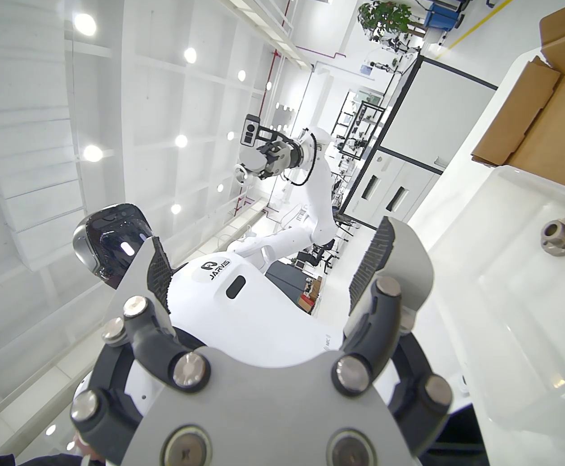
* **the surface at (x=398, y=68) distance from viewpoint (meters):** 4.91
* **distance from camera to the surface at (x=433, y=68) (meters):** 0.78
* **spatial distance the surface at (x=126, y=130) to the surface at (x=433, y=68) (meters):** 4.35
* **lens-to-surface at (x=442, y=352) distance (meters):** 0.42
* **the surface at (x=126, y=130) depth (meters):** 3.44
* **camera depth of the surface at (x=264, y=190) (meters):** 6.98
